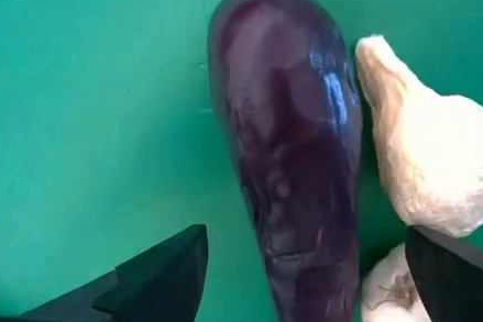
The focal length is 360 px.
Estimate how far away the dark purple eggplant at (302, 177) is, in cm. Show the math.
True span ≈ 3.3 cm
Edges: (243, 194), (359, 161)
Span in the image = √((359 − 243)² + (194 − 161)²) = 121 px
Depth = focal length × true span ÷ span in the image = 360 × 3.3 ÷ 121 = 9.8 cm
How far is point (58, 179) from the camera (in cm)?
13.4
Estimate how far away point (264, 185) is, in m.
0.096
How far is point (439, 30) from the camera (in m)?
0.116
